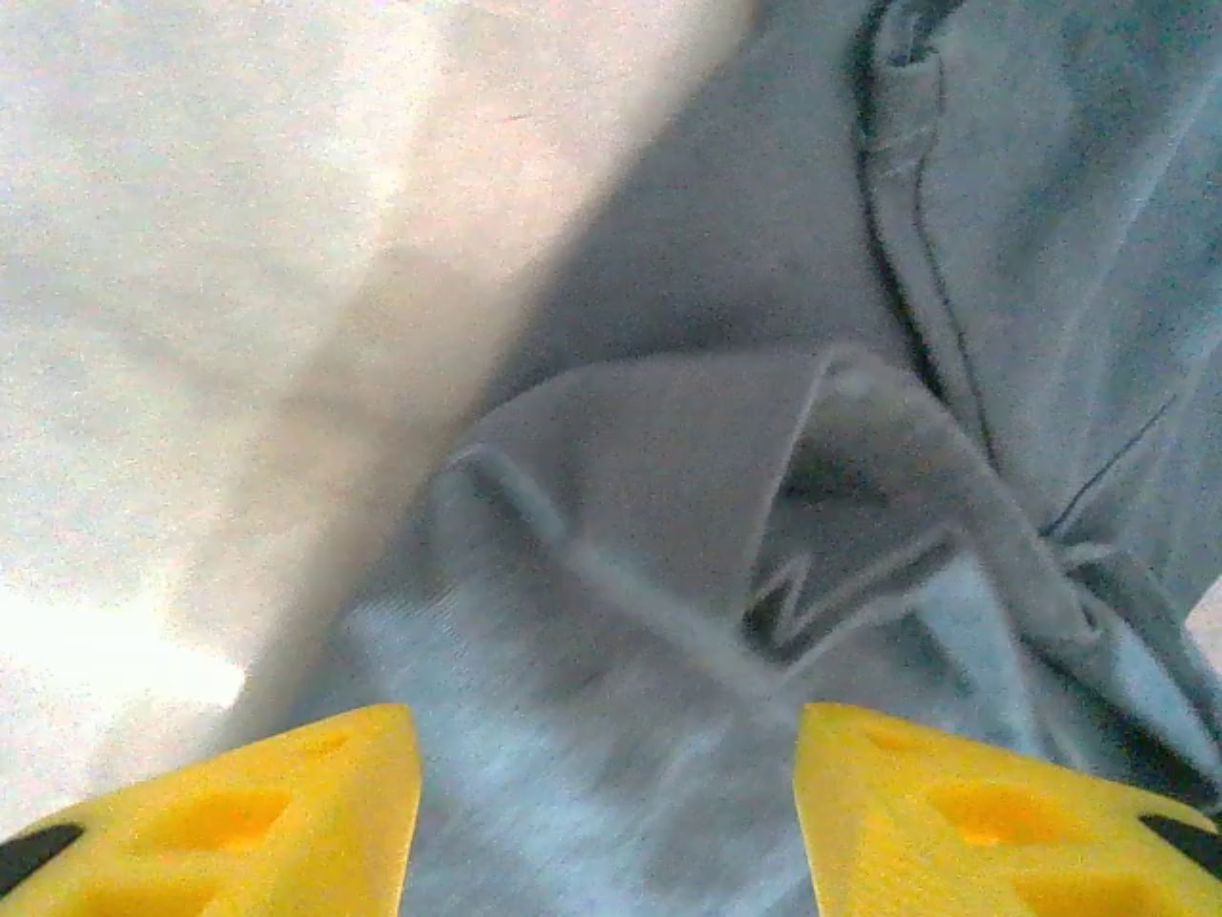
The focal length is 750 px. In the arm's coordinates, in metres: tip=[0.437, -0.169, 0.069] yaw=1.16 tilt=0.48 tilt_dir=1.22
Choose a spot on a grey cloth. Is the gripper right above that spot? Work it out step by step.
Grey cloth: at (596, 535)
Where the gripper would land: (519, 621)
Error right in the picture ≈ 0.009 m
Error up in the picture ≈ 0.016 m
Picture right, in the arm's axes = (cos(yaw), sin(yaw)) = (cos(1.16), sin(1.16)) = (0.399, 0.917)
Picture up, in the arm's axes = (-sin(yaw), cos(yaw)) = (-0.917, 0.399)
Move = error right × picture right + error up × picture up = 0.009 × (0.399, 0.917) + 0.016 × (-0.917, 0.399) = (-0.011, 0.015) m
Goal = tip + move = (0.437, -0.169) + (-0.011, 0.015) = (0.426, -0.154) m
Distance to move = √((-0.011)² + 0.015²) = 0.019 m
Lined up (within 0.02 m)? 0.019 < 0.02, so yes
